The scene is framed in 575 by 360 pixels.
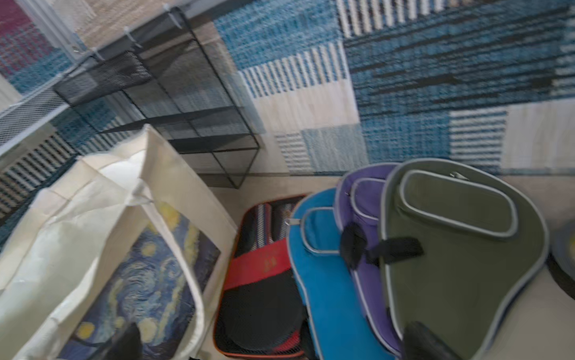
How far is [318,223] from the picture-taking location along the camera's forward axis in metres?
0.43

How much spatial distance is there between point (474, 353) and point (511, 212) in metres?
0.19

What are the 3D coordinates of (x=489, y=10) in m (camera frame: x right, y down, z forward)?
(0.241, -0.188, 0.343)

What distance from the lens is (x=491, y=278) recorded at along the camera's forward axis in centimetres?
32.7

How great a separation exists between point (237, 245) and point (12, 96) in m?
0.59

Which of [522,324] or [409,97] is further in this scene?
[409,97]

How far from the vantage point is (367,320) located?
0.32 m

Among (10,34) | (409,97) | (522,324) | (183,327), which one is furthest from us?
(10,34)

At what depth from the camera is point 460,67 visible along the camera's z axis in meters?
0.40

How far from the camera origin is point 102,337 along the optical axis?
31.6 centimetres

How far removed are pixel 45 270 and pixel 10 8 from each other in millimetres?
559

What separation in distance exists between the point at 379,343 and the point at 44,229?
0.54m

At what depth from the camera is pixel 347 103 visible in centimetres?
50.0

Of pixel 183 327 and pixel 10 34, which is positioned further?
pixel 10 34

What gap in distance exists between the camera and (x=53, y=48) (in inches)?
24.63

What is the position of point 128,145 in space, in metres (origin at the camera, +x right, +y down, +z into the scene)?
(-0.239, -0.048, 0.390)

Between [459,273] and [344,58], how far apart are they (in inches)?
13.06

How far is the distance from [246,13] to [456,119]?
37.6 centimetres

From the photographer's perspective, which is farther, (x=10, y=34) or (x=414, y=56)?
(x=10, y=34)

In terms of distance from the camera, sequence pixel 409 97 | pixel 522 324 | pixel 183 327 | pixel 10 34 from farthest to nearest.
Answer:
pixel 10 34 → pixel 409 97 → pixel 183 327 → pixel 522 324

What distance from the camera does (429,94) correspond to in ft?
1.43

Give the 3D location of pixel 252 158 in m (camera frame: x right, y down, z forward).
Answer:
(-0.093, -0.049, 0.684)

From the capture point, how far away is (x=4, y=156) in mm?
550
